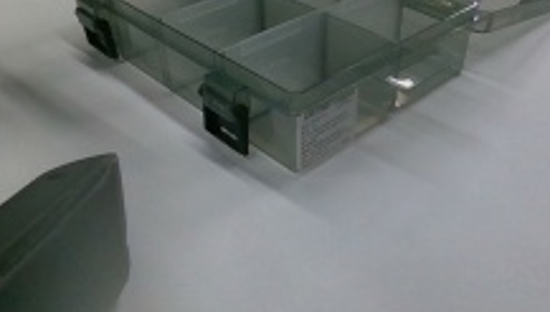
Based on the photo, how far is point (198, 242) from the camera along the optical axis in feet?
0.673

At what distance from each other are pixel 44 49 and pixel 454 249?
25.7 centimetres

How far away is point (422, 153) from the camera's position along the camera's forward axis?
0.239 metres

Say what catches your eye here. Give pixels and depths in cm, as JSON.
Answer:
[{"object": "box", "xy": [300, 26], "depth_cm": 25.5}]

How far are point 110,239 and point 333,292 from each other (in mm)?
118

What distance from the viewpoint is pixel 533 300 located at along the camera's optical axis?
175mm

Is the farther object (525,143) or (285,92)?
(525,143)

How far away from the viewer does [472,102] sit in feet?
0.879

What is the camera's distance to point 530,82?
0.924 feet

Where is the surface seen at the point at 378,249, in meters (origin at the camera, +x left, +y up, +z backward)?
(-0.038, -0.034, -0.197)

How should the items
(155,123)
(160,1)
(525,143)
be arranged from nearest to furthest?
(525,143)
(155,123)
(160,1)

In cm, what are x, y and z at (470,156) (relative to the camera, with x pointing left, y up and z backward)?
(-8.6, 0.0, -23.6)

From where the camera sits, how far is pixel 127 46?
30.0 centimetres

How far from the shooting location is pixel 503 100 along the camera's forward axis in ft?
0.885

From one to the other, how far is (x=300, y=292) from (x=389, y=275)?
3.1 centimetres

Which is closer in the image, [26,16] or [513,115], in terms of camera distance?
[513,115]

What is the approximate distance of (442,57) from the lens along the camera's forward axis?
267 millimetres

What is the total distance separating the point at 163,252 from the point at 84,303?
132mm
